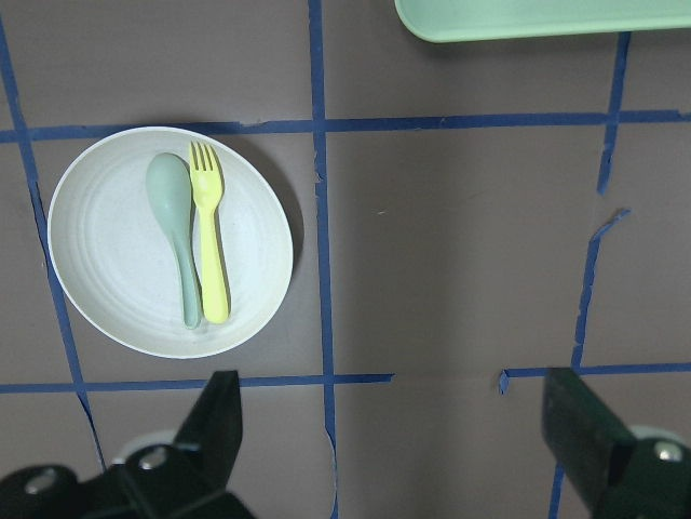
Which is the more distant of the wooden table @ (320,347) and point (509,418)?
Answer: not in frame
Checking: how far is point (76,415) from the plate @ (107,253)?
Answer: 178 mm
